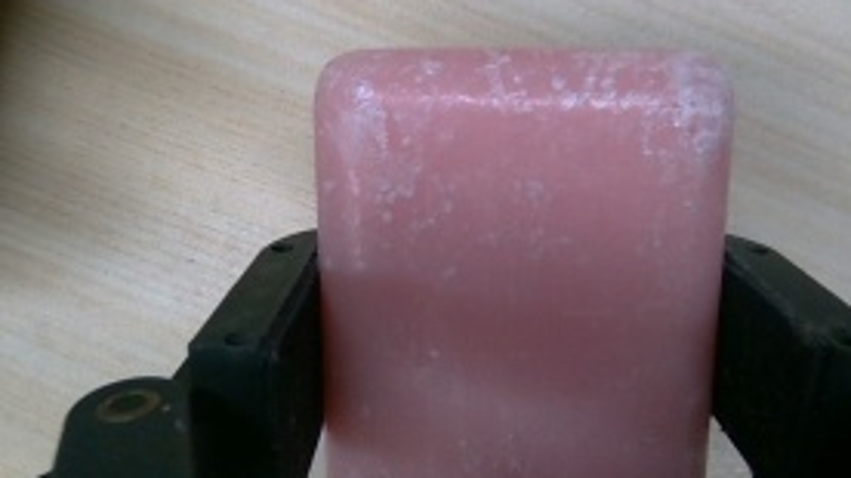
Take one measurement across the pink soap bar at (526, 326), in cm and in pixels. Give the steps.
Actual span: about 4.7 cm
Edge pixels: (325, 326), (713, 326)
Apparent span = 713 - 325 = 388 px
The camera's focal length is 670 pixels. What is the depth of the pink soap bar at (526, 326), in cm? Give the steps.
Distance from the camera = focal length * actual span / apparent span = 670 * 4.7 / 388 = 8.1 cm
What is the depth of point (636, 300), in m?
0.078
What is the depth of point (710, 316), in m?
0.081
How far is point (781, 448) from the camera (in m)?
0.075
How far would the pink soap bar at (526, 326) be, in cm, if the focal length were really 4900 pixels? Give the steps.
Distance from the camera = focal length * actual span / apparent span = 4900 * 4.7 / 388 = 59.4 cm
